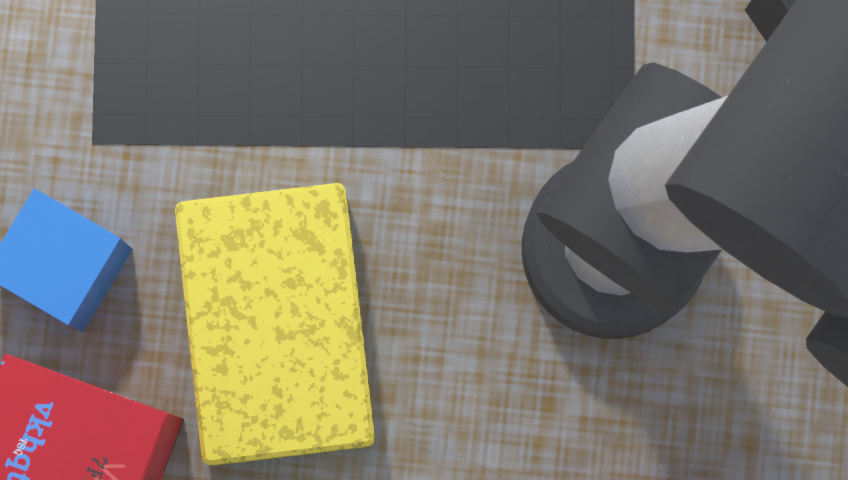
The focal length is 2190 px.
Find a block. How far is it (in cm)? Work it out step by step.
Position in the image: (60, 260)
Edges: (8, 231), (107, 289)
Size in pixels = sqrt((107 - 8)^2 + (289 - 231)^2) = 115 px
Actual size ≈ 5.2 cm
Depth = focal length * actual size / size in pixels = 2190 * 5.2 / 115 = 99.0 cm
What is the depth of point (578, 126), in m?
0.982
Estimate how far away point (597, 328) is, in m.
0.940
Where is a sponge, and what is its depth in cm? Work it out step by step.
Position in the image: (274, 324)
Edges: (258, 192), (289, 456)
Size in pixels = sqrt((289 - 258)^2 + (456 - 192)^2) = 266 px
Actual size ≈ 11.5 cm
Depth = focal length * actual size / size in pixels = 2190 * 11.5 / 266 = 94.7 cm
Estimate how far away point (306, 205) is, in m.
0.949
